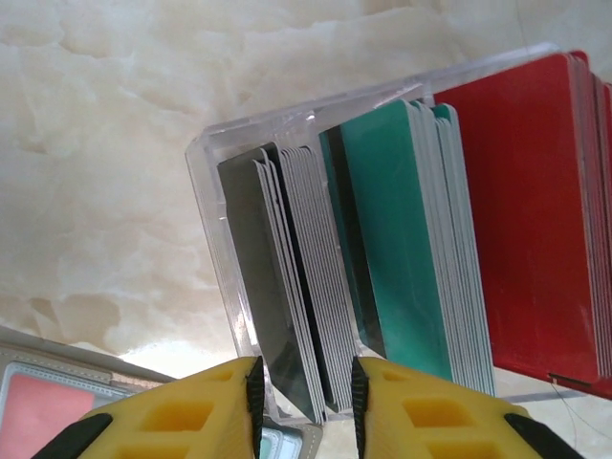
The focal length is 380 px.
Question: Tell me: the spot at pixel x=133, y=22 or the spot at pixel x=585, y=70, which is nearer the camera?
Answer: spot at pixel x=585, y=70

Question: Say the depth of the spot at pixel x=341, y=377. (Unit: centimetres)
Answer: 11.7

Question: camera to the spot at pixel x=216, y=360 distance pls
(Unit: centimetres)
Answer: 17.5

